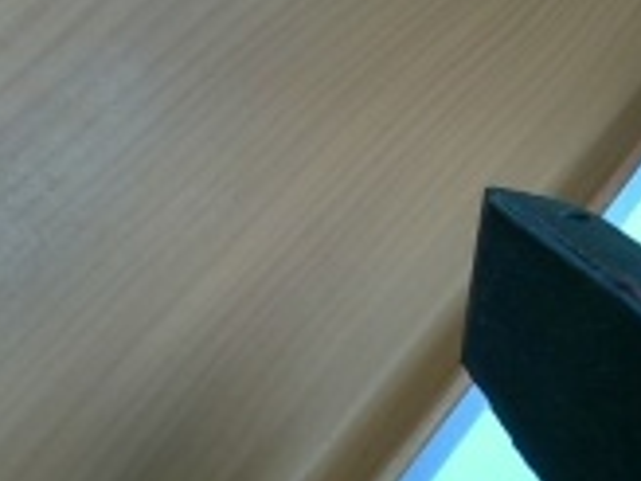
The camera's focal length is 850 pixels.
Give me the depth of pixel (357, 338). Pixel (357, 338) sits about 5.8 in away.
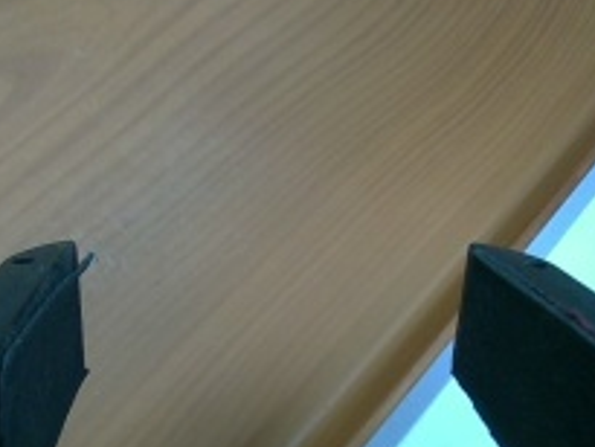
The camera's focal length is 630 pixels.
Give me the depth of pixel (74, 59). Pixel (74, 59) sits about 6.4 in away.
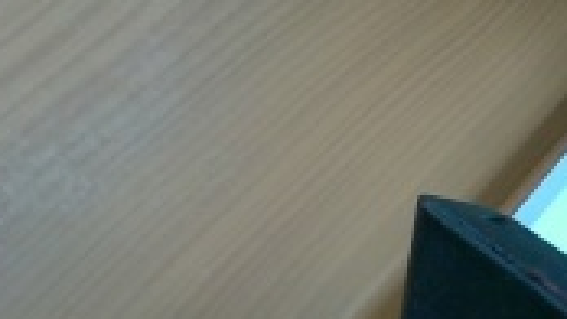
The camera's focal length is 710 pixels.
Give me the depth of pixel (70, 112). Pixel (70, 112) sits about 5.9 in away.
